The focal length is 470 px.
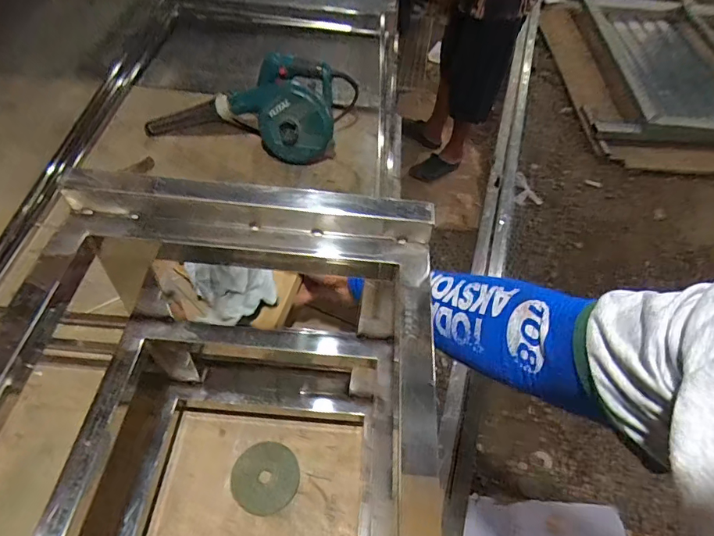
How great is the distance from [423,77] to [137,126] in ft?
6.228

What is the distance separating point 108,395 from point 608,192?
2.472 metres

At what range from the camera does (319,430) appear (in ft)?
2.168

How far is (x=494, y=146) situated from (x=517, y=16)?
0.579 m

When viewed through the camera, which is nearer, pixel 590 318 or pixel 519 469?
pixel 590 318

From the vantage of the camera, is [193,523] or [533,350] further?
[193,523]

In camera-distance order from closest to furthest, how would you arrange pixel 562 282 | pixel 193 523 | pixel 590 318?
pixel 590 318
pixel 193 523
pixel 562 282

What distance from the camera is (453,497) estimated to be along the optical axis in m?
1.321

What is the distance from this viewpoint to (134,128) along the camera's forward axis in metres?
0.920

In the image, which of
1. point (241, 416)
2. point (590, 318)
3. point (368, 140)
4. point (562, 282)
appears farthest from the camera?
point (562, 282)

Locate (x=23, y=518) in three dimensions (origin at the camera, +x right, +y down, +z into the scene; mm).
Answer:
(-410, 307, 575)

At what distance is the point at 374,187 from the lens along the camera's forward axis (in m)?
1.012

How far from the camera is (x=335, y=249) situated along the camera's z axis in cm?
39.6

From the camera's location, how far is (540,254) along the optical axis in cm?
201.2

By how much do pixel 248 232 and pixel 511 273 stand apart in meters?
1.781

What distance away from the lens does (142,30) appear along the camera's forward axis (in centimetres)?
114.4

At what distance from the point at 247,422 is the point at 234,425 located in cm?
1.7

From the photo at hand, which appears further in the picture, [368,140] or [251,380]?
[368,140]

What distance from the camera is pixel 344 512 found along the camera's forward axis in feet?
1.976

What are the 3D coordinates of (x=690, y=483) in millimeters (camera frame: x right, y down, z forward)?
(159, 103, 223)

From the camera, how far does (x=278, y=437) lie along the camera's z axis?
0.650m

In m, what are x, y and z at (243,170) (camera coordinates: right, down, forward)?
(-0.225, -0.193, 0.929)

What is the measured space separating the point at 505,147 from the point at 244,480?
7.261 ft
